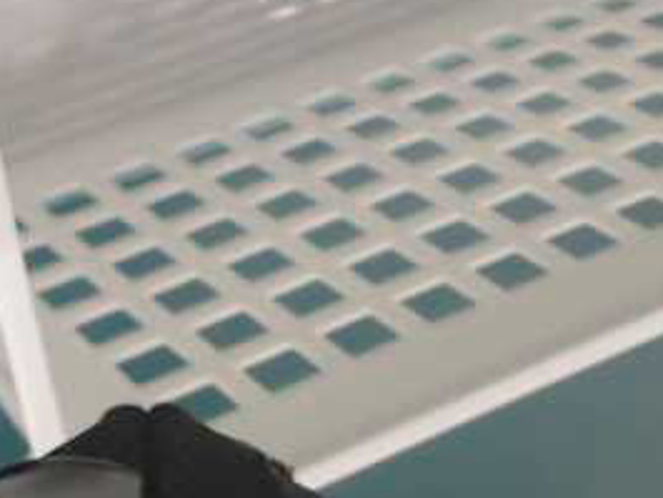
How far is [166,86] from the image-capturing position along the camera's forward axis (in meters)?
0.342

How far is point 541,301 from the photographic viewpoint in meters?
0.280

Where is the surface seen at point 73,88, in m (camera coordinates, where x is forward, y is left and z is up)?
(0.330, 0.053, 0.033)

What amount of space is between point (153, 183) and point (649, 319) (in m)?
0.102

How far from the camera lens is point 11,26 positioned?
317 millimetres

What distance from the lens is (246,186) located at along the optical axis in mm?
317

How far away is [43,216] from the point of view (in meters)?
0.310

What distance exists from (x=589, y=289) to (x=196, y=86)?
4.22 inches

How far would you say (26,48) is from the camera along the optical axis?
32.1 centimetres

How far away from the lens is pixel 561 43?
36.5cm

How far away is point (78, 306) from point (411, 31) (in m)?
0.125

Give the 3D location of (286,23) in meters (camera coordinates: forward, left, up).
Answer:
(0.356, 0.010, 0.049)

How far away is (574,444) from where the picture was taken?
46.8 cm

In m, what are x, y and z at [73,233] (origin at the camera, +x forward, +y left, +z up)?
(0.303, 0.049, 0.003)

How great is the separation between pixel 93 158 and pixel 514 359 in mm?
107

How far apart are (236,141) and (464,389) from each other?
95 millimetres

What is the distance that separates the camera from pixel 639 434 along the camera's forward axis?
1.586 ft

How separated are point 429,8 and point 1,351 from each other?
18.3cm
